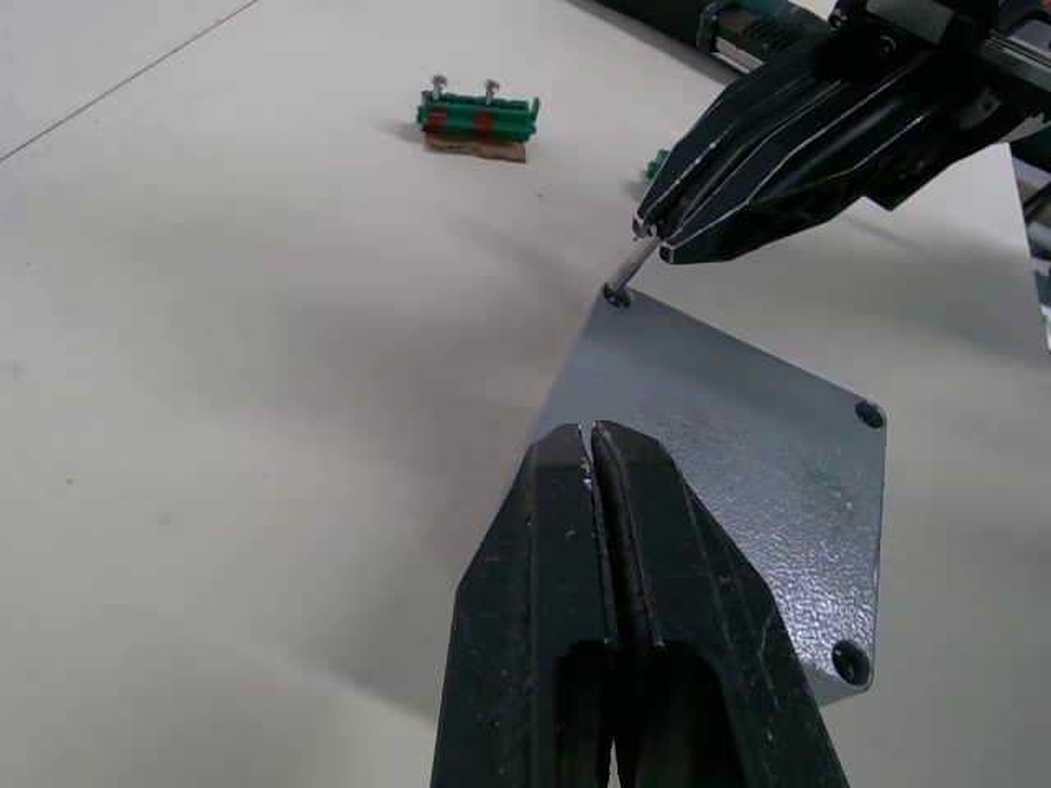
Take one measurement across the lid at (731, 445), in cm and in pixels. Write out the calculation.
True size ≈ 8.1 cm
Edges: (591, 316), (877, 580)
Size in pixels = √((877 - 591)² + (580 - 316)²) = 389 px
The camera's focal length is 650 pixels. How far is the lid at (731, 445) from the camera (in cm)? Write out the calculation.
Distance = focal length × true size / size in pixels = 650 × 8.1 / 389 = 13.5 cm
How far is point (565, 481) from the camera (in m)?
0.075
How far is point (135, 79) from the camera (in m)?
0.242
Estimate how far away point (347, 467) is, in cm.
17.2
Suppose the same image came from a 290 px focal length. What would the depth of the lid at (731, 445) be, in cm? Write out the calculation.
Distance = focal length × true size / size in pixels = 290 × 8.1 / 389 = 6.0 cm
